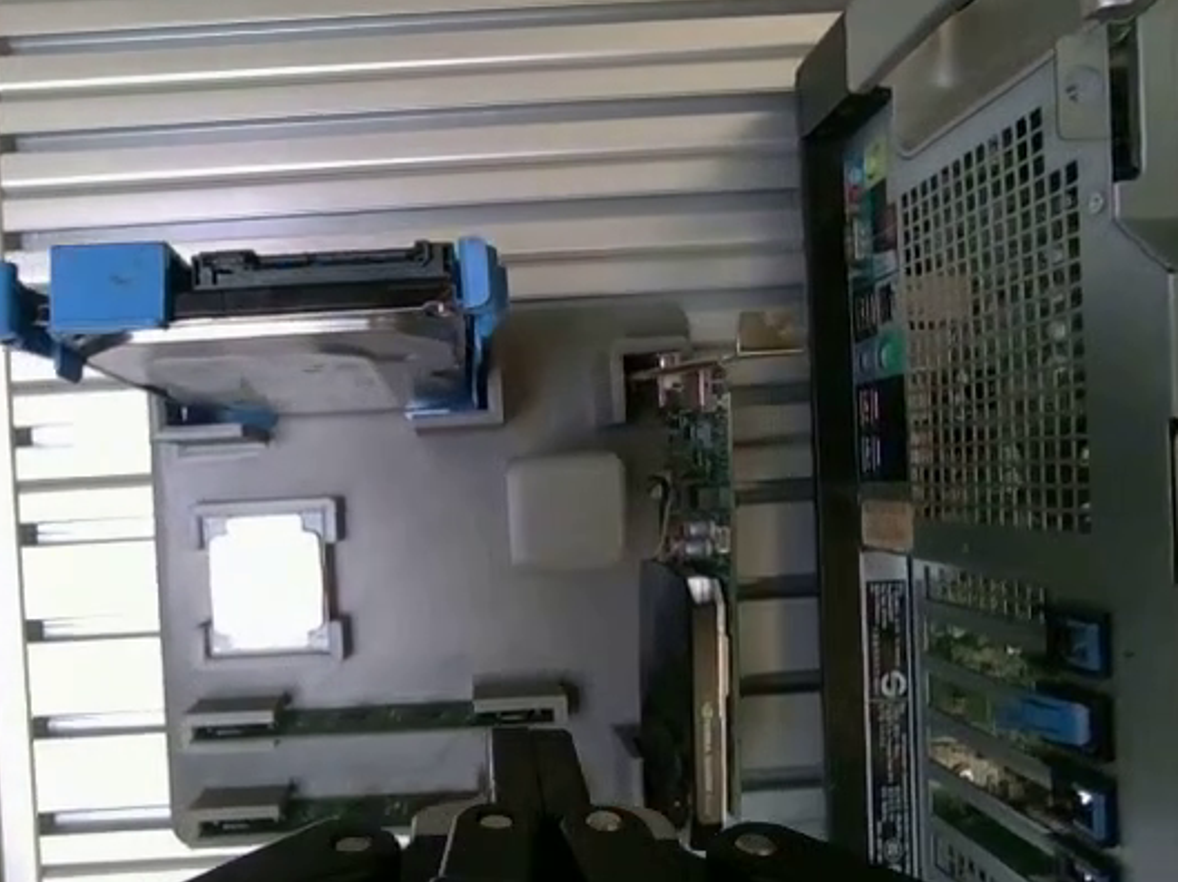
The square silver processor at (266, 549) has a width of 4.7 cm.
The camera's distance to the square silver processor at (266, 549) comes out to 33.7 cm.
